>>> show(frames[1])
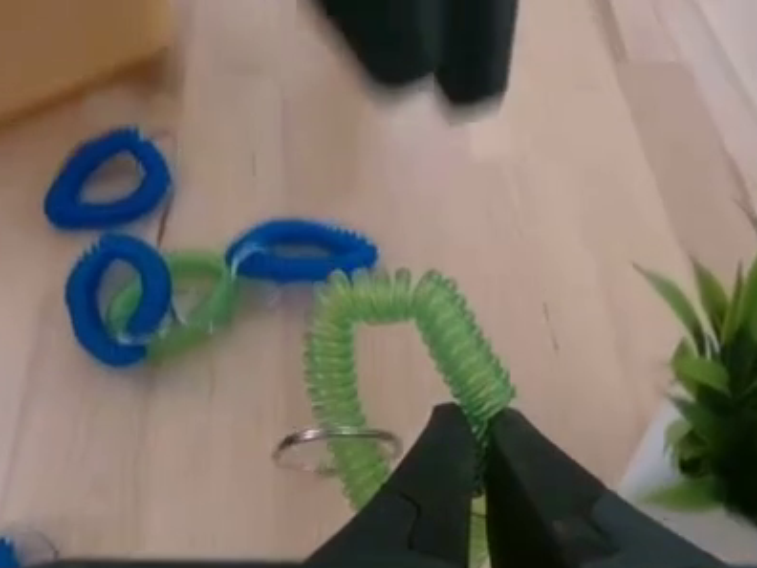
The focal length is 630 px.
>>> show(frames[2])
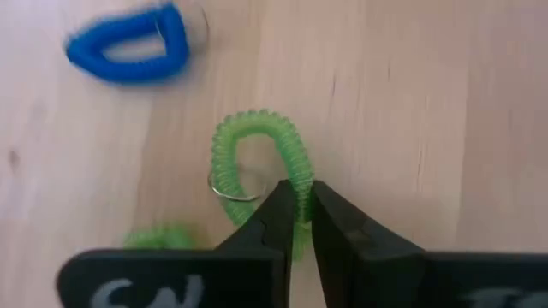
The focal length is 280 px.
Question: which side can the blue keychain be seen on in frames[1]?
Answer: Left.

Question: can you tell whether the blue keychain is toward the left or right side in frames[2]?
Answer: Left.

